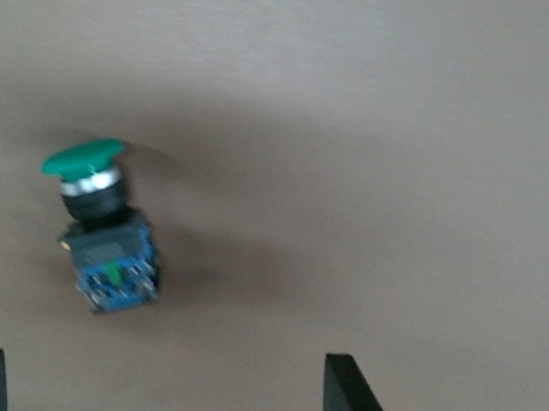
The distance from the camera to the button located at (x=101, y=230) is 251 mm.
Along its own axes, the gripper should go toward the button located at (x=101, y=230) by 36 mm left and 21 mm up.
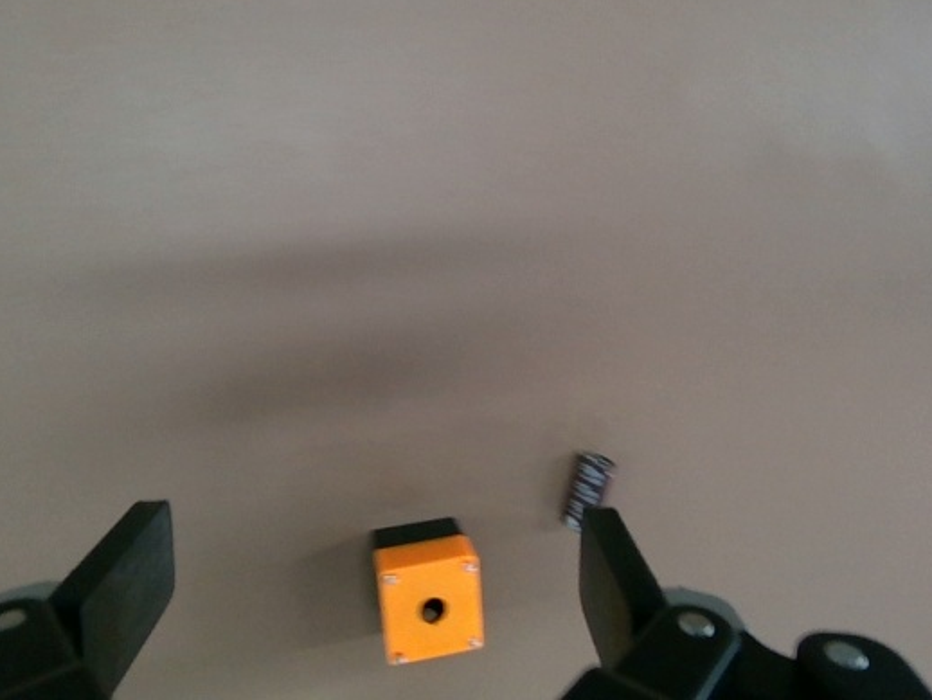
The distance from the camera to the cube located at (x=429, y=601) is 532 mm.
Along its own axes, the gripper should go toward the cube located at (x=429, y=601) by 14 mm right and 235 mm down.
